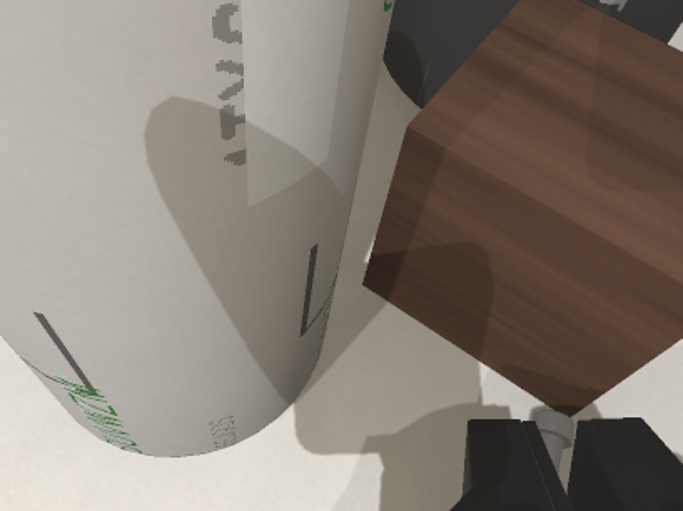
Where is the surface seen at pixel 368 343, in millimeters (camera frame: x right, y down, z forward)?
(6, 18, 125)

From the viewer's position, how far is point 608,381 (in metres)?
0.105

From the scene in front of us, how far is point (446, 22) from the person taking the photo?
0.134 meters

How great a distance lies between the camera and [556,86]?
98 millimetres

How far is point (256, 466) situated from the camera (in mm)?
111

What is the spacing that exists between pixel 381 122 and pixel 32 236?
122mm

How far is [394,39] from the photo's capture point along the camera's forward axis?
15.4 cm

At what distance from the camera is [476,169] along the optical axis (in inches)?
3.45

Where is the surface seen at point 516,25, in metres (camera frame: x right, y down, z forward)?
(0.032, -0.041, 0.106)

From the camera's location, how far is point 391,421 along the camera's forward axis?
118mm

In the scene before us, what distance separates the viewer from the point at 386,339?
0.126m

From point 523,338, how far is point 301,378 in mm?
41

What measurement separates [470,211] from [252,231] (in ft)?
0.164

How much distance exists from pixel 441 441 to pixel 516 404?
0.059 feet
